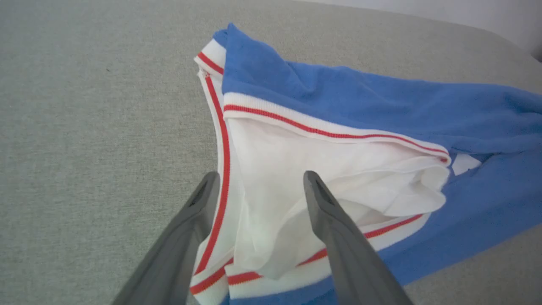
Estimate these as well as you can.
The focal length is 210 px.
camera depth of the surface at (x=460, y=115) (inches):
7.9
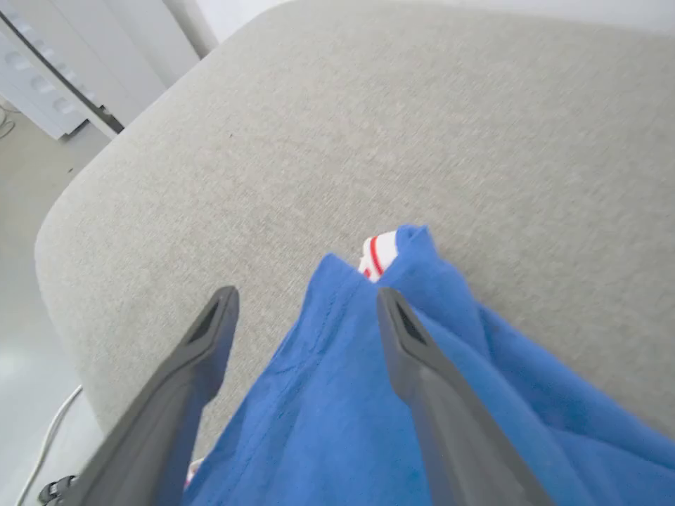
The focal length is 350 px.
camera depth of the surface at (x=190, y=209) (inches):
10.8
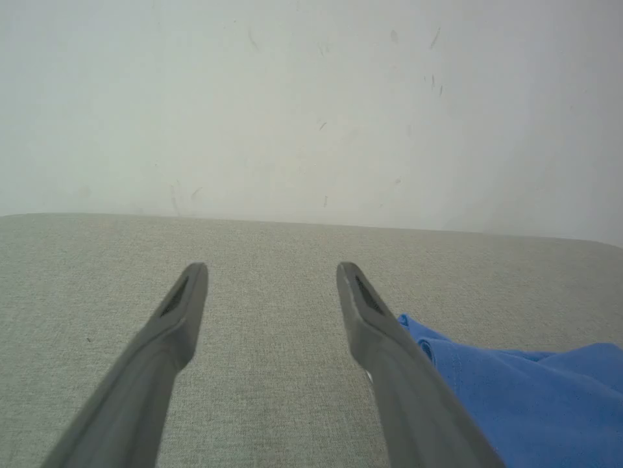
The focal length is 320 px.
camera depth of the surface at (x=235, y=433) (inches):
7.3
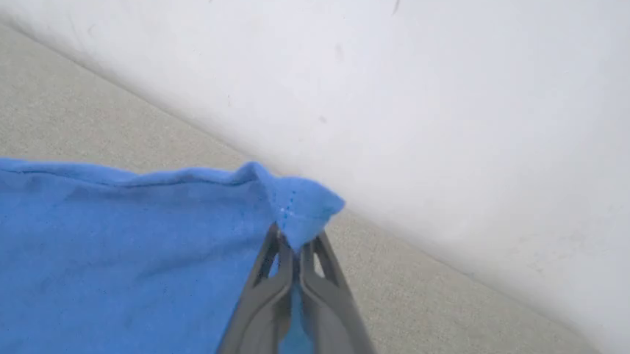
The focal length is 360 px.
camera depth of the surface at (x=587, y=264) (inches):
16.0
